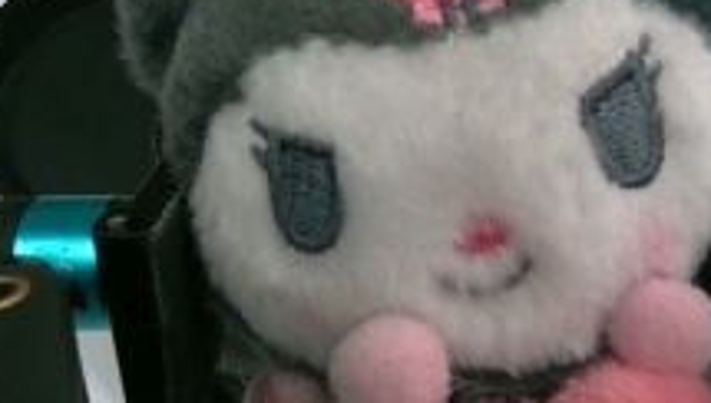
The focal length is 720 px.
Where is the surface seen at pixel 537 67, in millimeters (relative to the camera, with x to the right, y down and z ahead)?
(18, -13, 68)

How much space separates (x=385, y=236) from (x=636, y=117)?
2.8cm

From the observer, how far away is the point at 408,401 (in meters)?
0.07

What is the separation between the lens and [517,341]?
7.0 cm

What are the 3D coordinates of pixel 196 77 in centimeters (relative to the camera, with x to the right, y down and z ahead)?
(-1.7, -1.3, 7.6)

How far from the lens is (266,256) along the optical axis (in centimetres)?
7.6

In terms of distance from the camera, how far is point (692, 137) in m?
0.07

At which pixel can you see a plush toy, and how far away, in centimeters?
[464, 176], 6.9 centimeters

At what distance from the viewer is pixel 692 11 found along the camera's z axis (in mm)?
73

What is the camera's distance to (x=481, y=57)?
69 millimetres

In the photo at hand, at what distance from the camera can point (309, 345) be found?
0.253ft

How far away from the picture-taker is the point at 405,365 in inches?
2.65

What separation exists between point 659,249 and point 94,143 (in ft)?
1.01

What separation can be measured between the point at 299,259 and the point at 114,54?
1.054ft
